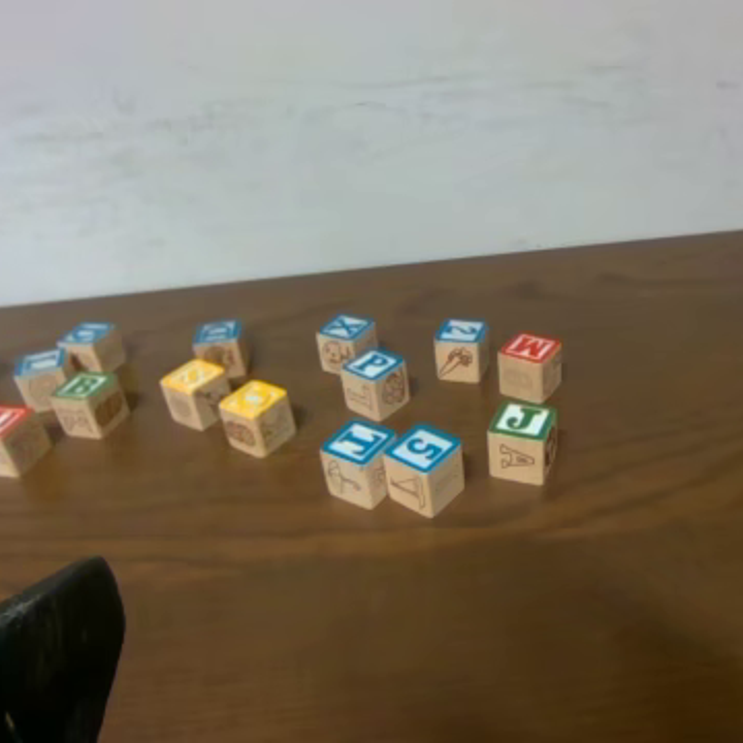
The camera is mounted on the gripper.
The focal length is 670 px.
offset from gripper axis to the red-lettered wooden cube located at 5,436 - 10.0 inches to the left, then 4.8 inches down
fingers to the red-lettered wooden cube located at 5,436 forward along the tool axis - 10.1 inches
